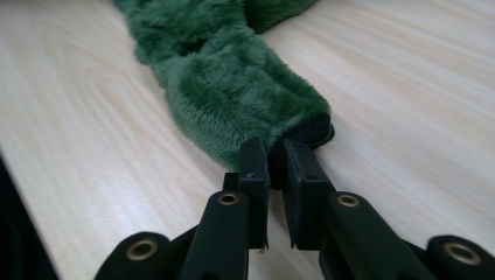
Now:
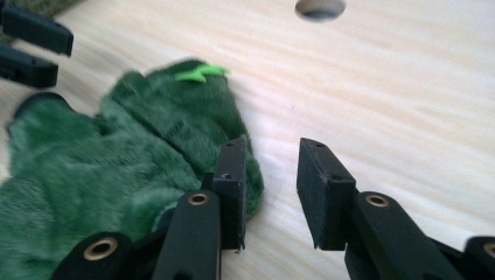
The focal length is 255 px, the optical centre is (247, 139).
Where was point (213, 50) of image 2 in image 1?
out of view
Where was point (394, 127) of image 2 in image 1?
out of view
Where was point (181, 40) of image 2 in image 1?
out of view
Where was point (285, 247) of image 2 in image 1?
out of view
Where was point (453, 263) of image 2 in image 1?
on the gripper
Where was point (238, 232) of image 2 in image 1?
on the gripper
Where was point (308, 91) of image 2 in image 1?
out of view
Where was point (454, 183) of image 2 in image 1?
out of view
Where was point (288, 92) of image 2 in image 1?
out of view
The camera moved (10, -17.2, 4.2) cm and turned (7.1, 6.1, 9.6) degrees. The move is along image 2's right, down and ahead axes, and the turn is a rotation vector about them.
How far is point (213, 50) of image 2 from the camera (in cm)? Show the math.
Match in image 1: out of view, so can't triangulate
Estimated depth ≈ 24.5 cm
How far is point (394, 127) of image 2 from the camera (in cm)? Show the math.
Match in image 1: out of view, so can't triangulate
Estimated depth ≈ 17.6 cm
